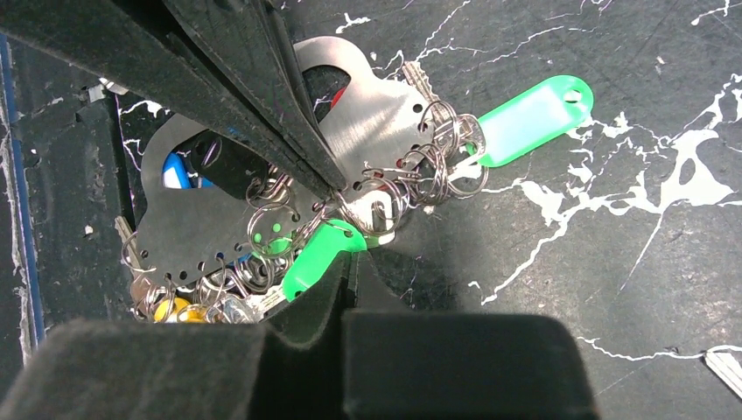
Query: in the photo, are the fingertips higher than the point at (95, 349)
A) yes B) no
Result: A) yes
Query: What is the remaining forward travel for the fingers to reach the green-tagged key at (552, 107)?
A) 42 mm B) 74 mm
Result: A) 42 mm
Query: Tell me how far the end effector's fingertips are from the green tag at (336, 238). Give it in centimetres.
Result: 1.0 cm
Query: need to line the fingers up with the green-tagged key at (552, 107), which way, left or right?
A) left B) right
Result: B) right
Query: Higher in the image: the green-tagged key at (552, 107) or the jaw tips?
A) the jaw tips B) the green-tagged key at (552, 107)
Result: B) the green-tagged key at (552, 107)
